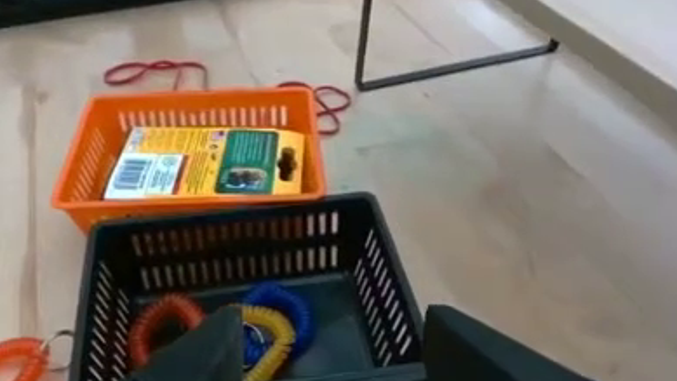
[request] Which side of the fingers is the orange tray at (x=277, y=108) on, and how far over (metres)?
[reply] Left: 0.012 m
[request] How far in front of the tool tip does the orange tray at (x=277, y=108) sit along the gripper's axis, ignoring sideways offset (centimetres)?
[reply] 30.1 cm
